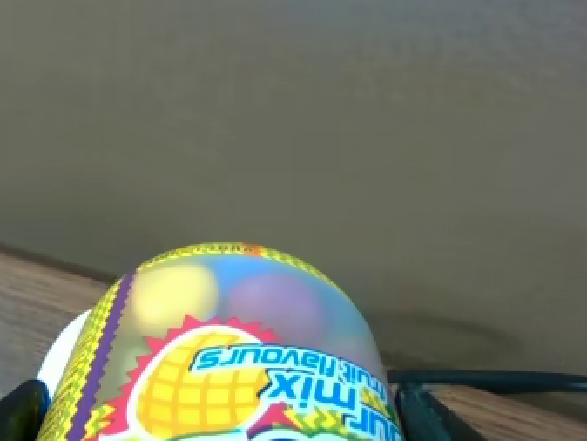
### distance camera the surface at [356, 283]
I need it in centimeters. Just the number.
24.1

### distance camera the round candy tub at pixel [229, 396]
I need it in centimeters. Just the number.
7.0

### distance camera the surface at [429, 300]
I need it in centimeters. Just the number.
23.9

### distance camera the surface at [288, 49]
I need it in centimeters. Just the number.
17.5

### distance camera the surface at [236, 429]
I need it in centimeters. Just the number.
6.7

